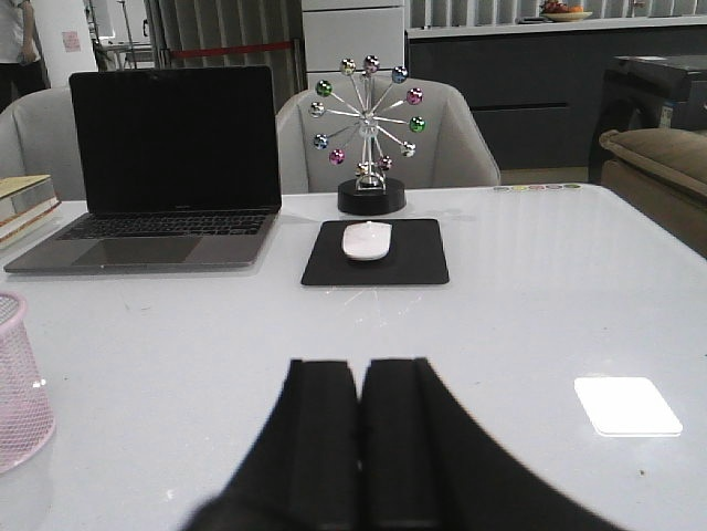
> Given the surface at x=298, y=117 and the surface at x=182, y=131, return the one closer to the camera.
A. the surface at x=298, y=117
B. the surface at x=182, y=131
B. the surface at x=182, y=131
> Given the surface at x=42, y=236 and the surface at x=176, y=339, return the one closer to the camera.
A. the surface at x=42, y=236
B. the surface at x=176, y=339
B. the surface at x=176, y=339
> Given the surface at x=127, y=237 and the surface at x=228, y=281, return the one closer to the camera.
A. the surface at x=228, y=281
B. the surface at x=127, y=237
A. the surface at x=228, y=281
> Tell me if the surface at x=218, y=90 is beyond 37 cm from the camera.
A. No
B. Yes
B. Yes
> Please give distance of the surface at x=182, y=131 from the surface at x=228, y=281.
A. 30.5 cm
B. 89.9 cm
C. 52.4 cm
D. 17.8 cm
A. 30.5 cm
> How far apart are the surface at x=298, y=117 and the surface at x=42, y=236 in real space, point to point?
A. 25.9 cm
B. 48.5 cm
B. 48.5 cm
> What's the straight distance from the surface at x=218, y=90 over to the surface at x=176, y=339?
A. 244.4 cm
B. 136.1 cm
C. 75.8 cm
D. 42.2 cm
D. 42.2 cm
